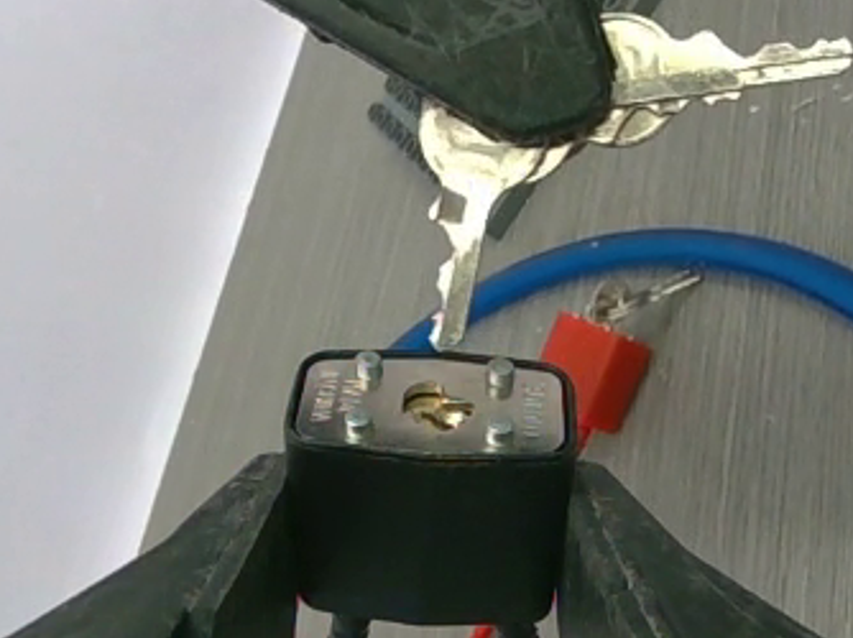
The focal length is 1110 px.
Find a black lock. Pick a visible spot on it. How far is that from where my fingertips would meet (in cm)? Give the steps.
Where the fingertips would meet: pixel (420, 480), depth ≈ 14.9 cm
Black lock: pixel (425, 432), depth ≈ 12.5 cm
Ahead = object depth - fingertip depth = 12.5 - 14.9 = -2.4 cm
Right of the fingertips ≈ 0.1 cm
Down from the fingertips ≈ -0.8 cm
Distance = sqrt(ahead^2 + right^2 + down^2) = sqrt((-2.4)^2 + 0.1^2 + (-0.8)^2) = 2.5 cm
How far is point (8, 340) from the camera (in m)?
0.642
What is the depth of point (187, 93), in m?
0.737
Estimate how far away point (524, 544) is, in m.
0.128
